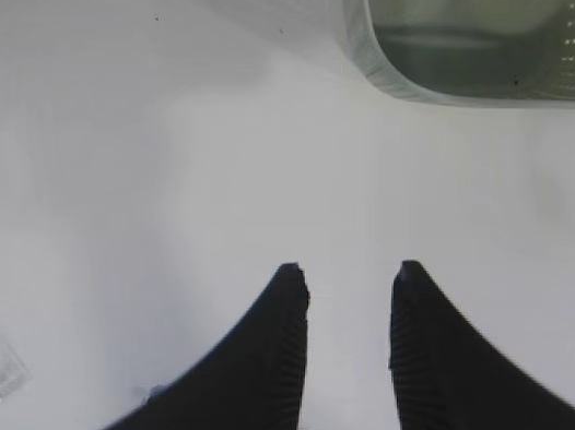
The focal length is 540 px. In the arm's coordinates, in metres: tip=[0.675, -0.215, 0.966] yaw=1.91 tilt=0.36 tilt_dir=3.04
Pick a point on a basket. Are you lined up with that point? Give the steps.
Basket: at (372, 46)
Going straight down, the gripper lands at: (289, 181)
Offset right in the picture ≈ 0.028 m
Offset up in the picture ≈ 0.063 m
Picture right, in the arm's axes = (cos(yaw), sin(yaw)) = (cos(1.91), sin(1.91)) = (-0.333, 0.943)
Picture up, in the arm's axes = (-sin(yaw), cos(yaw)) = (-0.943, -0.333)
Move = offset right × picture right + offset up × picture up = 0.028 × (-0.333, 0.943) + 0.063 × (-0.943, -0.333) = (-0.069, 0.005) m
New position = tip + move = (0.675, -0.215) + (-0.069, 0.005) = (0.606, -0.210) m
Distance to move = √((-0.069)² + 0.005²) = 0.069 m
Lined up (within 0.02 m)? 0.069 ≥ 0.02, so no
